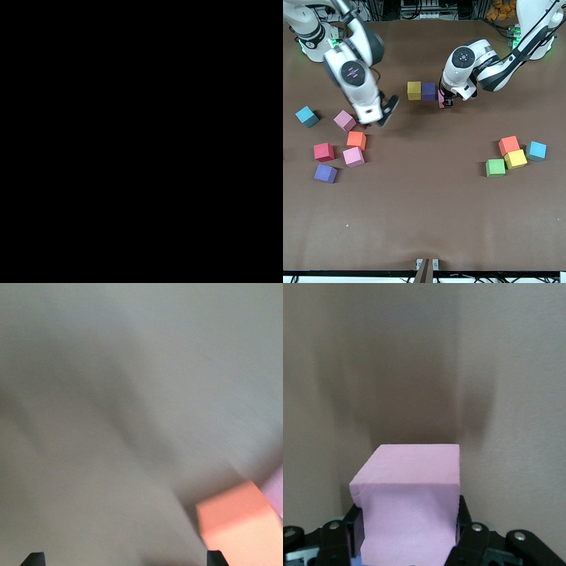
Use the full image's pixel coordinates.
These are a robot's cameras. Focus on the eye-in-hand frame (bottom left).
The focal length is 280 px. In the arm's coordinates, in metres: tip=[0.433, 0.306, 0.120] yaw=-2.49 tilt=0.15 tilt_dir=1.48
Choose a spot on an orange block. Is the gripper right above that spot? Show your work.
Orange block: pixel (246, 530)
Going straight down, the gripper lands at: (145, 485)
Error right in the image ≈ 0.087 m
Error up in the image ≈ -0.018 m
Image right, in the arm's axes = (cos(yaw), sin(yaw)) = (cos(-2.49), sin(-2.49)) = (-0.795, -0.606)
Image up, in the arm's axes = (-sin(yaw), cos(yaw)) = (0.606, -0.795)
Move = error right * image right + error up * image up = 0.087 * (-0.795, -0.606) + (-0.018) * (0.606, -0.795) = (-0.080, -0.038) m
Target = tip + move = (0.433, 0.306) + (-0.080, -0.038) = (0.353, 0.268) m
Length of the move = sqrt((-0.080)^2 + (-0.038)^2) = 0.089 m
Lined up (within 0.02 m)? 0.089 >= 0.02, so no
